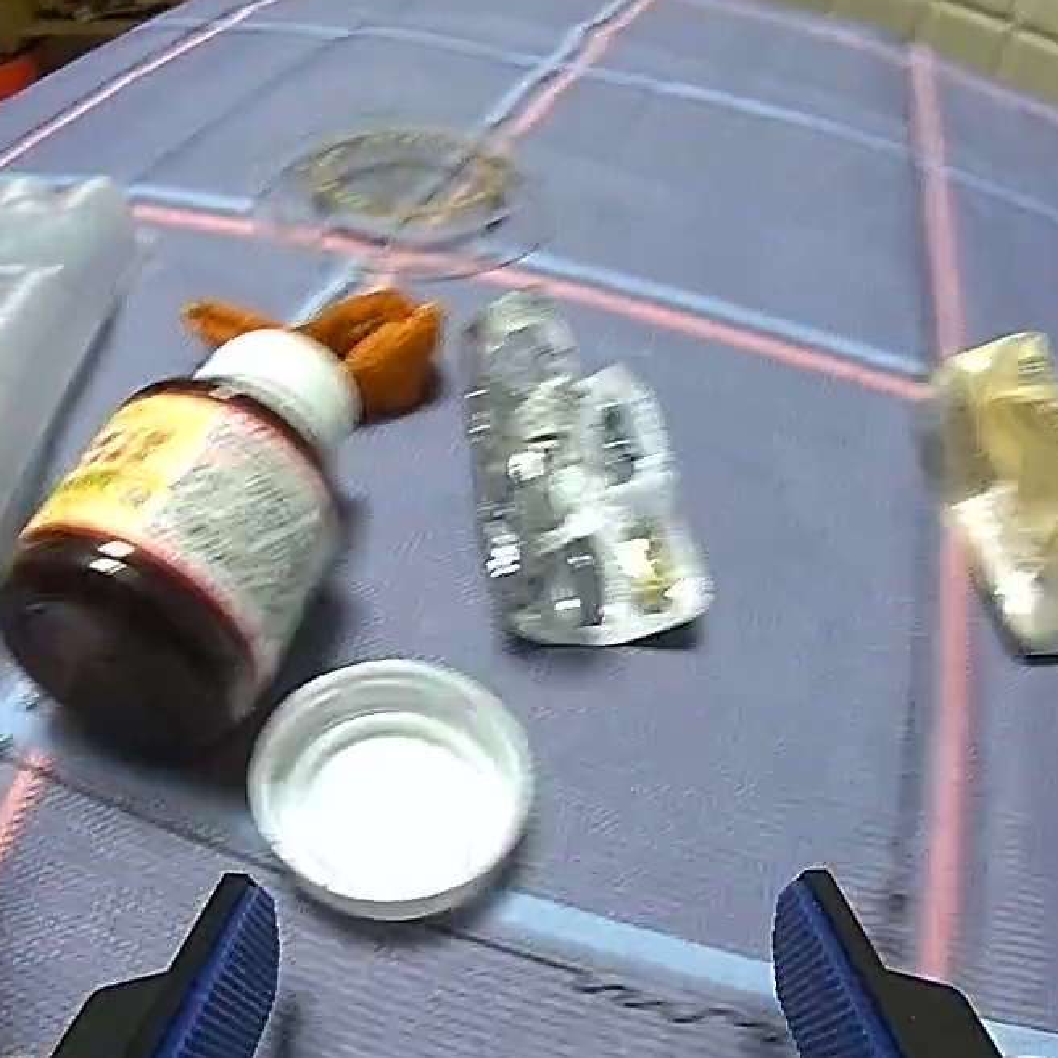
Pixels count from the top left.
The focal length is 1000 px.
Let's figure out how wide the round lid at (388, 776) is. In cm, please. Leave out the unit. 4.2
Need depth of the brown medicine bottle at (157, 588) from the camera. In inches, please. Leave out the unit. 5.0
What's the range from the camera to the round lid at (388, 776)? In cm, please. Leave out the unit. 15.2
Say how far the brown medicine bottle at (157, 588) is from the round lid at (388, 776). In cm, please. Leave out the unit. 4.7
